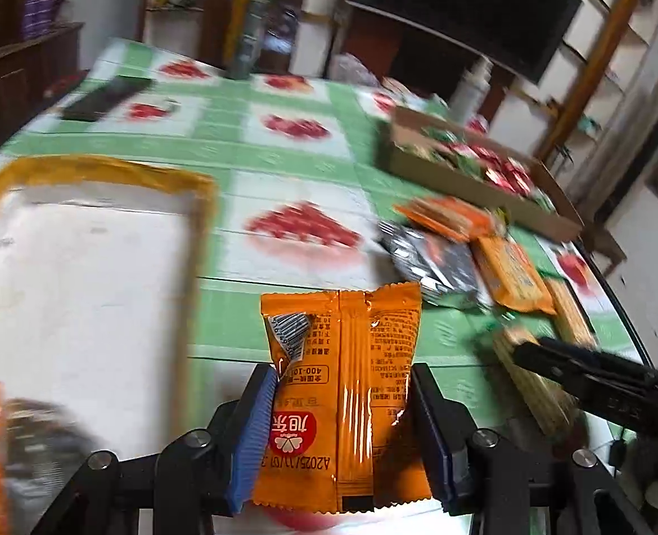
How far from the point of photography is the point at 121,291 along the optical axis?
0.188 m

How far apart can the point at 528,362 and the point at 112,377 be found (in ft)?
0.818

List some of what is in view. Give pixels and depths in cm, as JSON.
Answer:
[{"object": "green fruit-print tablecloth", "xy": [302, 150], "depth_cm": 37.9}, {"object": "flat orange foil snack sachet", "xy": [344, 392], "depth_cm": 10.3}]

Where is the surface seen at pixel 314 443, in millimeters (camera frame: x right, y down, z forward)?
(-5, 52, 94)

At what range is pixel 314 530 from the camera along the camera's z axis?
130 mm

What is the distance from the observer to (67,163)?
200mm

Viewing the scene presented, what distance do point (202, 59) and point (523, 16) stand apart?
1582 millimetres

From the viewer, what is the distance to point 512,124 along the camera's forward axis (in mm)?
1891

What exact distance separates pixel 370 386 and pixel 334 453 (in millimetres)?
24

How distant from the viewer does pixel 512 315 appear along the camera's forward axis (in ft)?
0.921

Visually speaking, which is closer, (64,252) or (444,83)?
(64,252)

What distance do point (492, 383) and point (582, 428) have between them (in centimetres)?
10.5

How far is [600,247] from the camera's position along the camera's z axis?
1326 mm

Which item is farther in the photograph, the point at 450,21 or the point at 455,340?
the point at 450,21

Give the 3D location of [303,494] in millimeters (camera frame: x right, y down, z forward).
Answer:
(-8, 66, 86)

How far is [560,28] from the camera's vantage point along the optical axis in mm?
1256

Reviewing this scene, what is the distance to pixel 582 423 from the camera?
0.695 feet

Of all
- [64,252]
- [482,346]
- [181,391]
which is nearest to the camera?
[181,391]
